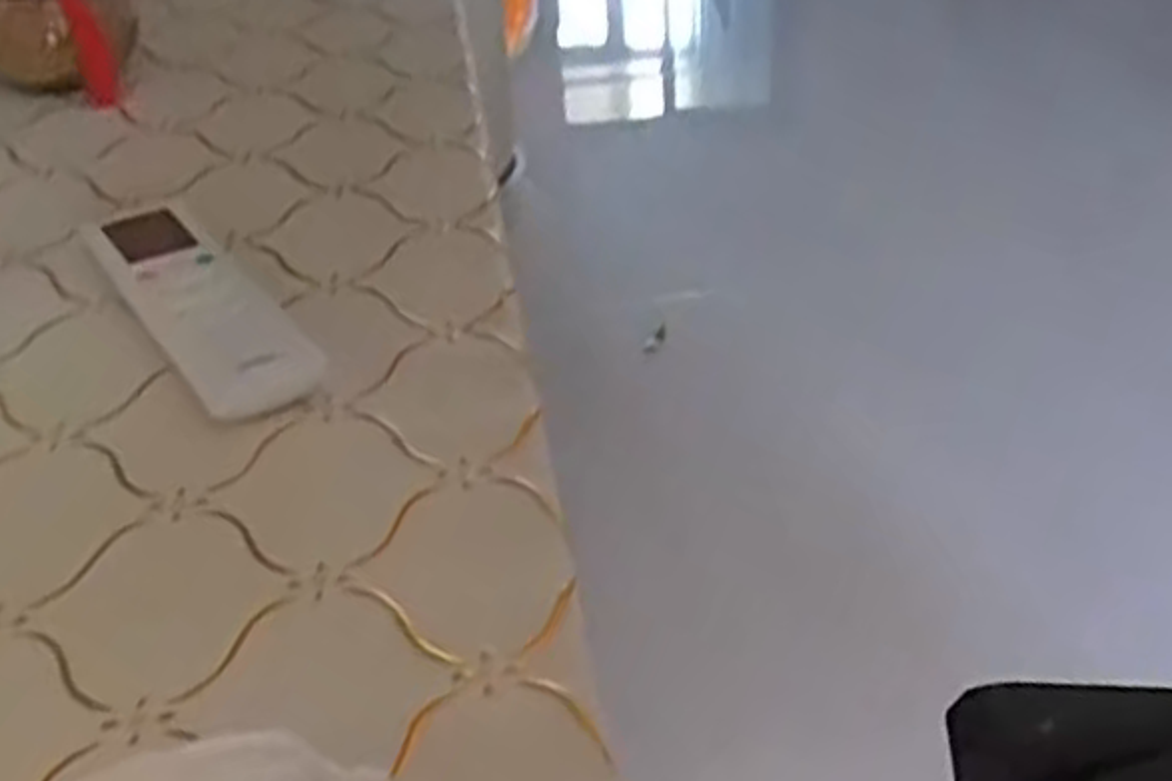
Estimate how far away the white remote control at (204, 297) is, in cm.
53.8
